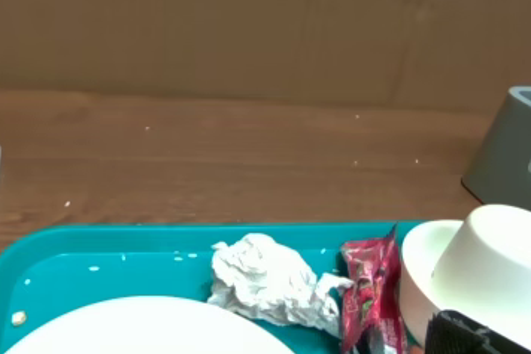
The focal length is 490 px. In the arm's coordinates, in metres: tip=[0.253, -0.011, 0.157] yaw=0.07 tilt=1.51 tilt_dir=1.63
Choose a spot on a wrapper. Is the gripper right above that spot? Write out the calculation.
Wrapper: at (372, 309)
Where the gripper would land: below the image
Gap right in the image ≈ 0.113 m
Gap up in the image ≈ 0.129 m
Image right, in the arm's axes = (cos(yaw), sin(yaw)) = (cos(0.07), sin(0.07)) = (0.998, 0.070)
Image up, in the arm's axes = (-sin(yaw), cos(yaw)) = (-0.070, 0.998)
Move = gap right × image right + gap up × image up = 0.113 × (0.998, 0.070) + 0.129 × (-0.070, 0.998) = (0.104, 0.137) m
Goal = tip + move = (0.253, -0.011) + (0.104, 0.137) = (0.357, 0.126) m
Length of the move = √(0.104² + 0.137²) = 0.172 m
Lined up (within 0.02 m)? 0.172 ≥ 0.02, so no
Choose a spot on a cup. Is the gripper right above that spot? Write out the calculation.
Cup: at (507, 272)
Where the gripper would land: below the image
Gap right in the image ≈ 0.178 m
Gap up in the image ≈ 0.129 m
Image right, in the arm's axes = (cos(yaw), sin(yaw)) = (cos(0.07), sin(0.07)) = (0.998, 0.070)
Image up, in the arm's axes = (-sin(yaw), cos(yaw)) = (-0.070, 0.998)
Move = gap right × image right + gap up × image up = 0.178 × (0.998, 0.070) + 0.129 × (-0.070, 0.998) = (0.169, 0.141) m
Goal = tip + move = (0.253, -0.011) + (0.169, 0.141) = (0.422, 0.130) m
Length of the move = √(0.169² + 0.141²) = 0.220 m
Lined up (within 0.02 m)? 0.220 ≥ 0.02, so no
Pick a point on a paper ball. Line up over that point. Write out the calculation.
Paper ball: at (269, 280)
Where the gripper would land: below the image
Gap right in the image ≈ 0.060 m
Gap up in the image ≈ 0.159 m
Image right, in the arm's axes = (cos(yaw), sin(yaw)) = (cos(0.07), sin(0.07)) = (0.998, 0.070)
Image up, in the arm's axes = (-sin(yaw), cos(yaw)) = (-0.070, 0.998)
Move = gap right × image right + gap up × image up = 0.060 × (0.998, 0.070) + 0.159 × (-0.070, 0.998) = (0.049, 0.163) m
Goal = tip + move = (0.253, -0.011) + (0.049, 0.163) = (0.302, 0.152) m
Length of the move = √(0.049² + 0.163²) = 0.170 m
Lined up before moving (within 0.02 m)? 0.170 ≥ 0.02, so no
